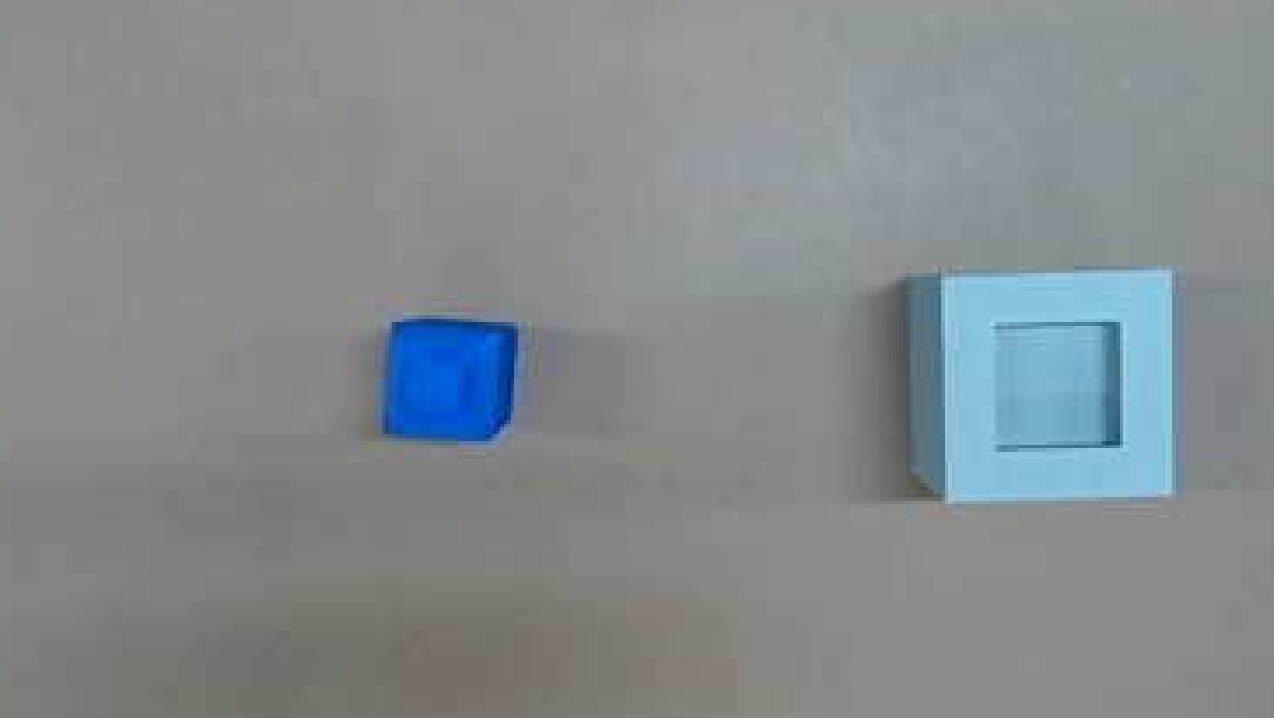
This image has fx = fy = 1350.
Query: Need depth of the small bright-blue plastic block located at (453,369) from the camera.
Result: Close to 53 centimeters.
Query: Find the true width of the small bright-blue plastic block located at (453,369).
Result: The small bright-blue plastic block located at (453,369): about 5 centimeters.
